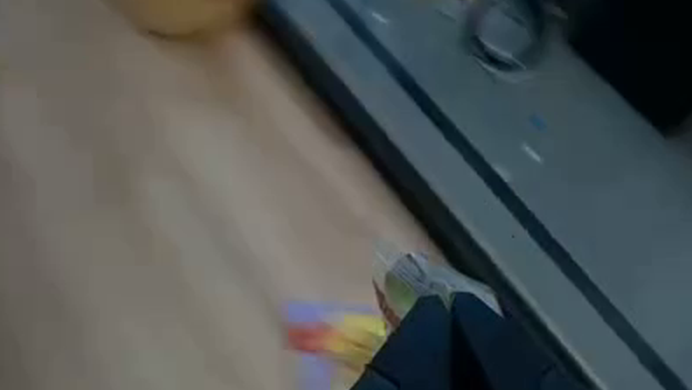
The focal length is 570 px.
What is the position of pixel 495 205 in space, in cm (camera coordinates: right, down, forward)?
(44.0, 3.2, 164.8)

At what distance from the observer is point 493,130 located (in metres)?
1.845

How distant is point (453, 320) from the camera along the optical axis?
0.091 meters

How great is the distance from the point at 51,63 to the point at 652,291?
67.50 inches

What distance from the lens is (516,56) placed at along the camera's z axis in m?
2.100

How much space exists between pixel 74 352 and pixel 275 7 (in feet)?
0.992

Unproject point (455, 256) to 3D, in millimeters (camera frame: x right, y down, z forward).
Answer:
(76, 42, 387)

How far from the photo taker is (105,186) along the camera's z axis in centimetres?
34.6

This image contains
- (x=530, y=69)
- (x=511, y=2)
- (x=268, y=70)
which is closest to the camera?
(x=268, y=70)

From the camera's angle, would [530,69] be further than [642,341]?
Yes

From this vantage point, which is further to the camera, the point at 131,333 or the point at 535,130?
the point at 535,130

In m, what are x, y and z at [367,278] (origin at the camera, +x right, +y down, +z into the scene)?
(0.015, 0.054, 0.364)

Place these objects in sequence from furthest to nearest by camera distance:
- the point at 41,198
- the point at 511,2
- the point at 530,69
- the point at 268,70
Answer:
the point at 511,2 > the point at 530,69 > the point at 268,70 > the point at 41,198

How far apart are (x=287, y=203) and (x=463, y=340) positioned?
303 mm

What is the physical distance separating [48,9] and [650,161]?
2091mm

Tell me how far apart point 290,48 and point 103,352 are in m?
0.266

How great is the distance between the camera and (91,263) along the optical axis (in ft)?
1.036

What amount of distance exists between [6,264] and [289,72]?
0.241 metres

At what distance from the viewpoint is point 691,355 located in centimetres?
153.4

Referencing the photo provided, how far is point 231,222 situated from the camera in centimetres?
35.8

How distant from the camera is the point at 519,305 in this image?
367 mm

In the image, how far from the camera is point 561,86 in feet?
6.979

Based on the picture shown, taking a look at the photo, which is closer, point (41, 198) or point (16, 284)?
point (16, 284)
